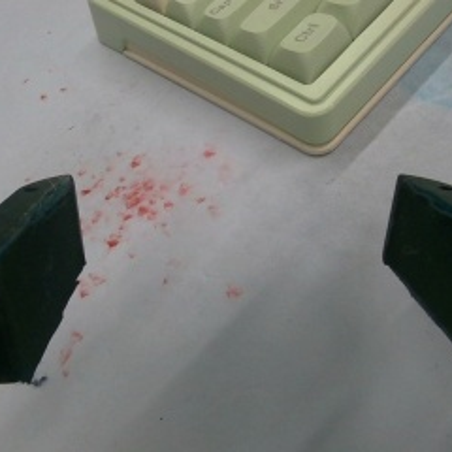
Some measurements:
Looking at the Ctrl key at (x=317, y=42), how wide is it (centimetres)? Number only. 2.2
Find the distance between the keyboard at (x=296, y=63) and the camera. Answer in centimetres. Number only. 13.1
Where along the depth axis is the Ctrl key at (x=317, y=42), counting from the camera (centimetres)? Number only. 12.9
